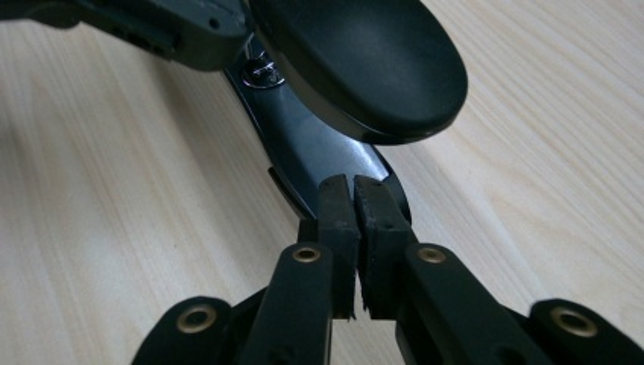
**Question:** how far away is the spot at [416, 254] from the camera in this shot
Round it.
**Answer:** Roughly 7 cm.

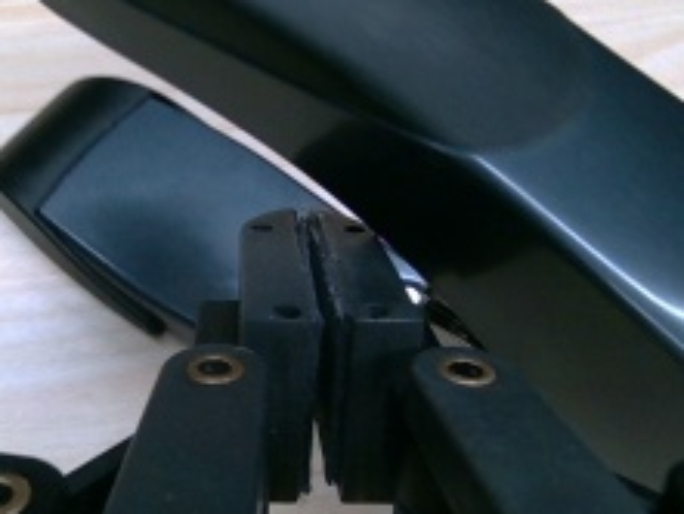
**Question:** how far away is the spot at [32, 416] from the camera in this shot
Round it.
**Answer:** Roughly 14 cm.

